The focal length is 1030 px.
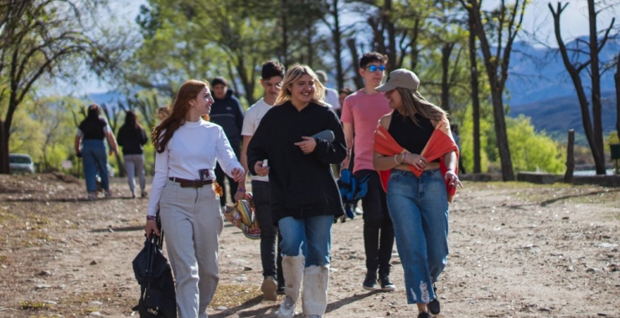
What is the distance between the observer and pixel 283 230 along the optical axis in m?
7.02

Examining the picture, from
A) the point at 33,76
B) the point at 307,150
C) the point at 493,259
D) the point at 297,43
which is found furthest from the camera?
the point at 297,43

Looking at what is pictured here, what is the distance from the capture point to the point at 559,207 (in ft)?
48.7

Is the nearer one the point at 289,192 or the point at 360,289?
the point at 289,192

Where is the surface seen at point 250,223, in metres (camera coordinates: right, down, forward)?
(-0.48, 0.53, 8.37)

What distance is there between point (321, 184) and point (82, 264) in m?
5.14

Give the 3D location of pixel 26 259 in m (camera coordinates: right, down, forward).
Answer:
(-3.24, 1.14, 11.79)

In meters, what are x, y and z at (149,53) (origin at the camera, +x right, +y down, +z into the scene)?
(-8.54, -5.59, 54.97)

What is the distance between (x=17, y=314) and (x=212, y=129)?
7.76 feet

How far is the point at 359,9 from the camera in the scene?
126ft

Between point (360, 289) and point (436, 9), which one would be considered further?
point (436, 9)

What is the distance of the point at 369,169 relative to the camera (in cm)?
867

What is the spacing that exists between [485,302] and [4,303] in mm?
3984

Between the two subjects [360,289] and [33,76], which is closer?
[360,289]

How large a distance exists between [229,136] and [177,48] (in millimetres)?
42967

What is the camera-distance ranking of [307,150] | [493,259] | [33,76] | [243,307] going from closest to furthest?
1. [307,150]
2. [243,307]
3. [493,259]
4. [33,76]

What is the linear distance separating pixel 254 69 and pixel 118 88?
25894mm

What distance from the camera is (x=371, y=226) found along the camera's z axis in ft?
28.7

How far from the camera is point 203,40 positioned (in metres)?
52.1

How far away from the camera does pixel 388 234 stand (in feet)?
29.3

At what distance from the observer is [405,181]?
280 inches

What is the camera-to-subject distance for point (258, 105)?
8797 millimetres

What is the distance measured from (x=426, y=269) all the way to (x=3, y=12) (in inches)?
590
